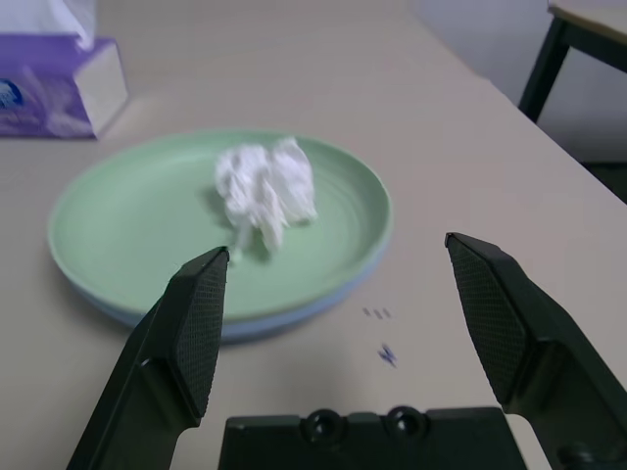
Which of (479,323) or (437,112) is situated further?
(437,112)

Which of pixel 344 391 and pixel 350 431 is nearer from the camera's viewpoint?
pixel 350 431

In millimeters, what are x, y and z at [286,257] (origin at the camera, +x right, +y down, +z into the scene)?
(-13, 13, 225)

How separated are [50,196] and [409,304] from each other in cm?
24.4

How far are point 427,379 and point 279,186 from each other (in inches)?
5.55

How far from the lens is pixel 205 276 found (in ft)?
0.34

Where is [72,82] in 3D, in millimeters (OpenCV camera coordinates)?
(-189, -122, 305)

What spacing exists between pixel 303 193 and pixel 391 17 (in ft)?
1.82

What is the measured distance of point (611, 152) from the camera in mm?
1441

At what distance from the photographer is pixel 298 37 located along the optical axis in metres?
0.55

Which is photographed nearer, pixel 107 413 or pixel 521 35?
pixel 107 413

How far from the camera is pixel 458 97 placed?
418 mm

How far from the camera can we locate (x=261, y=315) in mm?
173

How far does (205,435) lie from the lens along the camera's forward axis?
0.507 feet

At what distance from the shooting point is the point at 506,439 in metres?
0.06

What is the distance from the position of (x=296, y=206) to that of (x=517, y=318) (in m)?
0.18

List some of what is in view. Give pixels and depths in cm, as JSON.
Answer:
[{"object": "green plate", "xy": [118, 255], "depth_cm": 21.7}, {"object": "purple tissue box", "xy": [54, 82], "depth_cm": 30.4}]

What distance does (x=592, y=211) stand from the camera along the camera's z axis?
0.28 m
